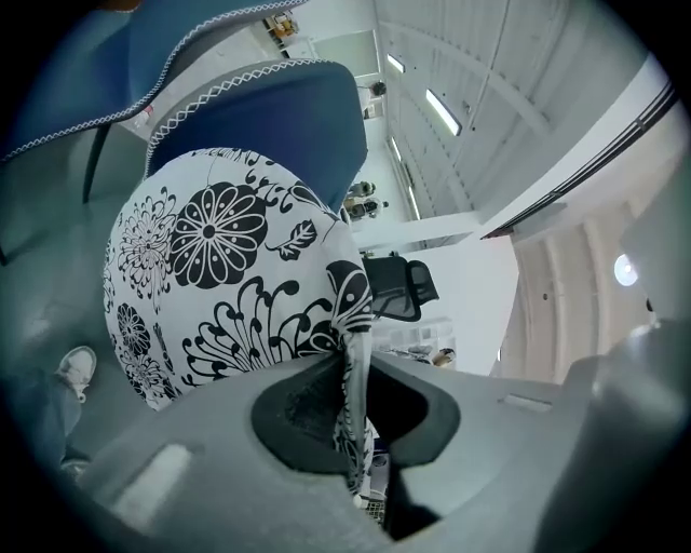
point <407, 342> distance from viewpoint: 8.1 feet.
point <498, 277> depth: 8.1 feet.
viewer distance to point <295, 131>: 0.6 feet.
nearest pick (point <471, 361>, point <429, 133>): Point <471, 361>.
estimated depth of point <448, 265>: 8.8 feet.
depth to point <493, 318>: 7.8 feet.
